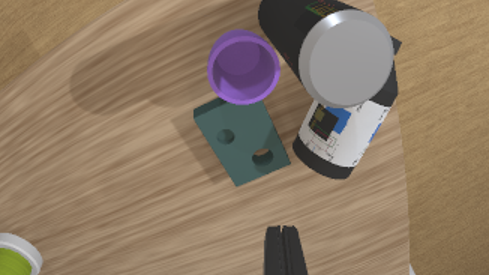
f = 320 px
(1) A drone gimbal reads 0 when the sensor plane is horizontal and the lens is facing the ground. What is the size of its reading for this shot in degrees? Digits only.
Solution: 33
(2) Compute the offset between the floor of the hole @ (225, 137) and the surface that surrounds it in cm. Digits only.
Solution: 0.7
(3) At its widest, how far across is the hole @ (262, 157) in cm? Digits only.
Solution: 2.1
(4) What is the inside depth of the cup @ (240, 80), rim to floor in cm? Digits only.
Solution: 4.3
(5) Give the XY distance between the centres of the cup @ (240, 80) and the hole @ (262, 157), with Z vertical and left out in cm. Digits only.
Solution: 10.3
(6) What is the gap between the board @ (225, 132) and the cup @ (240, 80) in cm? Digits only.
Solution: 0.6
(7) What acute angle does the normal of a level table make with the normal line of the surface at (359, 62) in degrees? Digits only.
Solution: 0
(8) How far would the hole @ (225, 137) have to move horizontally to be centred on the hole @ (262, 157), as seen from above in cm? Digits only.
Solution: 4.4
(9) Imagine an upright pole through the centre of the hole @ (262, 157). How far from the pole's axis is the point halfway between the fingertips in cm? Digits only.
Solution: 10.7
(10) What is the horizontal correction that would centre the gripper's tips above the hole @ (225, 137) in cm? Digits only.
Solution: 7.7
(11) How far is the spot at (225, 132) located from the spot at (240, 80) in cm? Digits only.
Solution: 5.6
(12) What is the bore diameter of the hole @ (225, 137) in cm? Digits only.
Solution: 1.7
